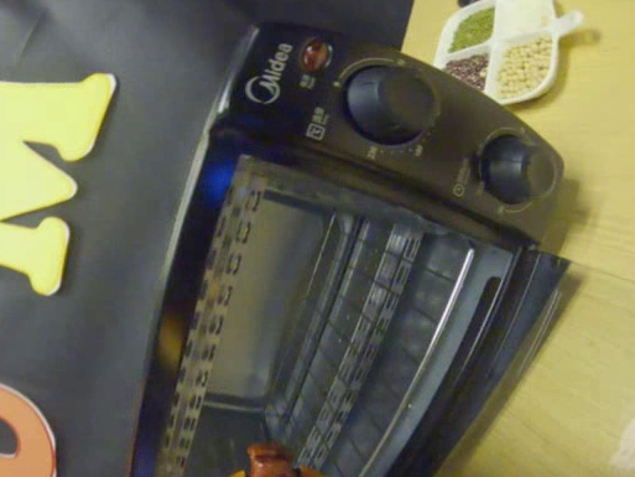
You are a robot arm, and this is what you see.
Input: So is pixel (48, 336) further from the camera than 0.3 meters, would you say? Reply YES or NO.
Output: YES
Input: From where this photo was taken, how far away is pixel (37, 449)? Answer in metres. Roughly is fine.
Output: 0.43 meters
Input: Tell me how far into the scene pixel (548, 456) sits, measured from the camera. Answer in metres. Roughly is fine.
Output: 0.15 meters
Input: Which is farther away in this picture, pixel (582, 435) or pixel (336, 299)?
Output: Pixel (336, 299)
Input: Estimate the camera's range to pixel (144, 67). Answer in metres. Roughly is fine.
Output: 0.49 meters
Input: How far from the camera would you say pixel (64, 382) is? Answer in metres. Roughly is fine.
Output: 0.45 meters
